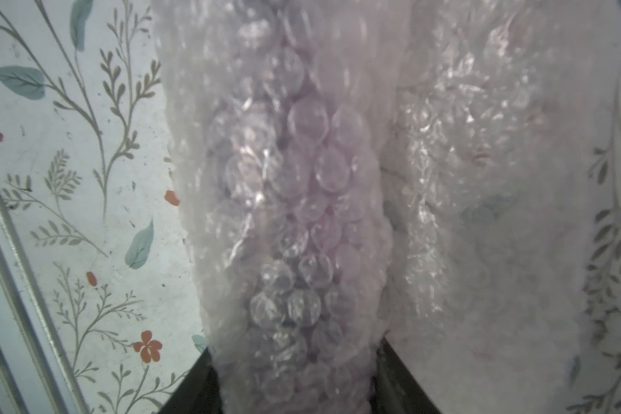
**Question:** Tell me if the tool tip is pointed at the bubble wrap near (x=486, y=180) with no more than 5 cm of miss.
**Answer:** no

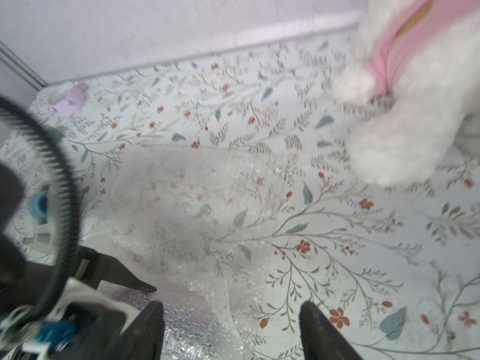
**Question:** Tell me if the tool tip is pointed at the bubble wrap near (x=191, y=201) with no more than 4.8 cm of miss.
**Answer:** no

